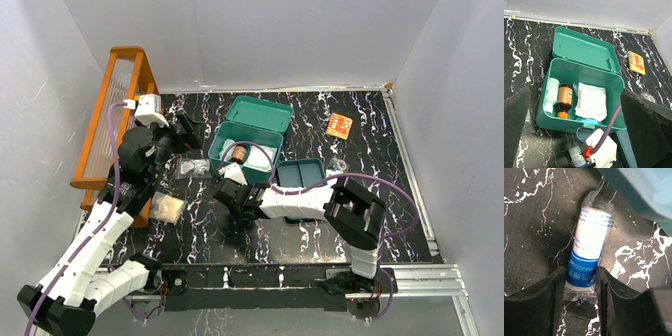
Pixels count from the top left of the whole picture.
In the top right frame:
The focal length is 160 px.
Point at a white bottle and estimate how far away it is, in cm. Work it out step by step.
Location: (551, 92)
Opposite edges: (548, 111), (554, 78)
Span in pixels = √((554 - 548)² + (111 - 78)²) = 34 px
Real span ≈ 9.7 cm
Distance from the camera = focal length · real span / span in pixels = 160 · 9.7 / 34 = 45.6 cm
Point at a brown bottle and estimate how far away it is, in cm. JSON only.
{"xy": [564, 98], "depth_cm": 44.5}
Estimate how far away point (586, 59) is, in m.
0.503
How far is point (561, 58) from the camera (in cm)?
42.2
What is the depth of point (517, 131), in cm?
11.8
